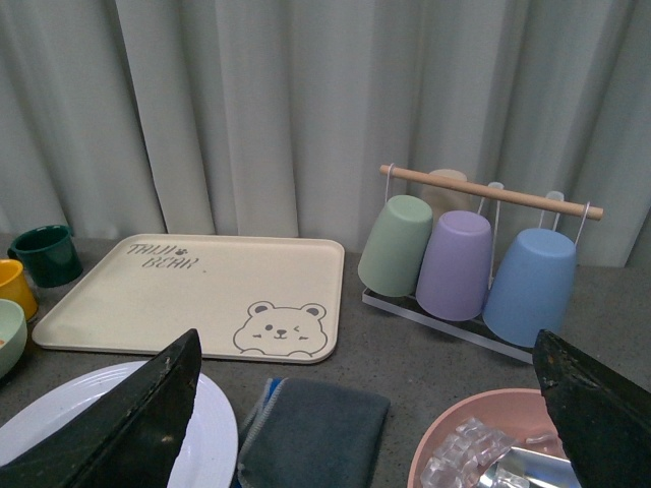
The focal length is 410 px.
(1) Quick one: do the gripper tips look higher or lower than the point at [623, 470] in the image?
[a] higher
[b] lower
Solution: a
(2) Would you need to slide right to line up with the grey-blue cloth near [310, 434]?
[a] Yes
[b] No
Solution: b
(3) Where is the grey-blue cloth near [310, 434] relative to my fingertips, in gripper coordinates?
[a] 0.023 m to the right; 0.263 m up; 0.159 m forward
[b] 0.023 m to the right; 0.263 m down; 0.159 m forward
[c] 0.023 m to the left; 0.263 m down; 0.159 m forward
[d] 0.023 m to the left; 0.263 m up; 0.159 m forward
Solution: c
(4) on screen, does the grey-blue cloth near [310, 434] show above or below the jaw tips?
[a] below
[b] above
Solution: a
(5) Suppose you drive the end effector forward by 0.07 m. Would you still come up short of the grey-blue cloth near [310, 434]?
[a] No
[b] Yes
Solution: b
